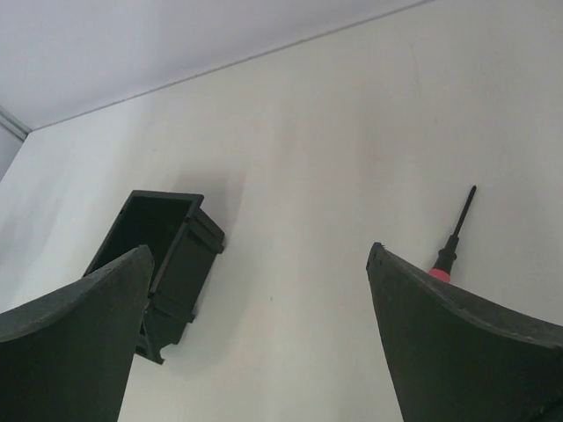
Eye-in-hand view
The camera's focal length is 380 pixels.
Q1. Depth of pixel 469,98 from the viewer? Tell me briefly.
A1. From the viewpoint of this photo, pixel 469,98 is 43.3 centimeters away.

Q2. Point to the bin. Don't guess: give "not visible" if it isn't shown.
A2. 191,255

